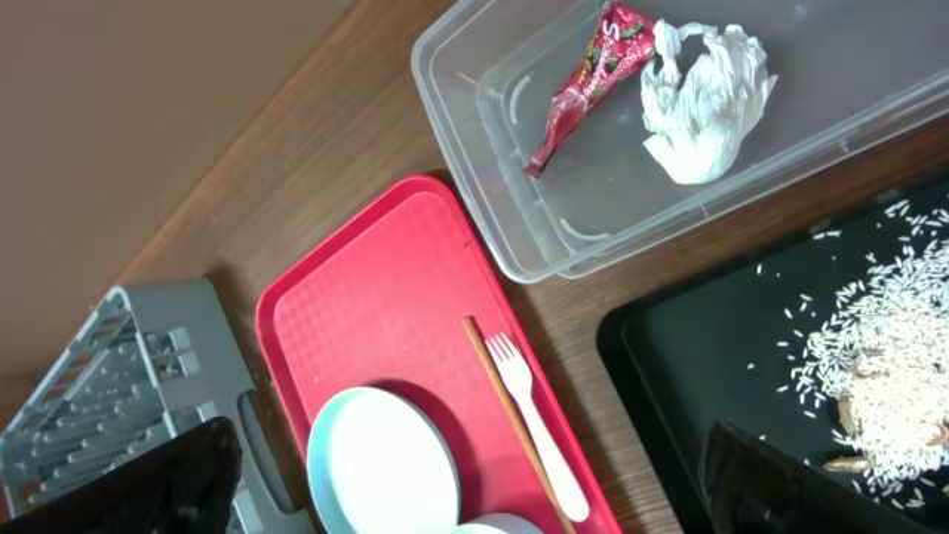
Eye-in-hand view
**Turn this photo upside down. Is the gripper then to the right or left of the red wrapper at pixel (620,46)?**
right

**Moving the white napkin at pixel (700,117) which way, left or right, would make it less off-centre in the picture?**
left

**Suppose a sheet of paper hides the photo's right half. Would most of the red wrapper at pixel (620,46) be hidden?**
yes

